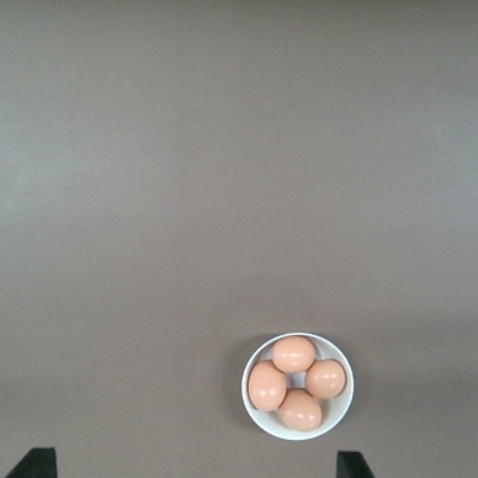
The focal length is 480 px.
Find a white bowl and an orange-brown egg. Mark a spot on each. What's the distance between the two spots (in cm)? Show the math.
White bowl: at (334, 408), depth ~ 51.9 cm
Orange-brown egg: at (266, 381), depth ~ 50.4 cm
Gap across the image ~ 8.2 cm
Depth gap = 51.9 - 50.4 = 1.5 cm
Straight-line distance = sqrt(gap across the image**2 + depth gap**2) = sqrt(8.2**2 + 1.5**2) = 8.3 cm
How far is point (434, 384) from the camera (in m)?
0.55
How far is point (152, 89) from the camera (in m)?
0.51
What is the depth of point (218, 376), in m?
0.55
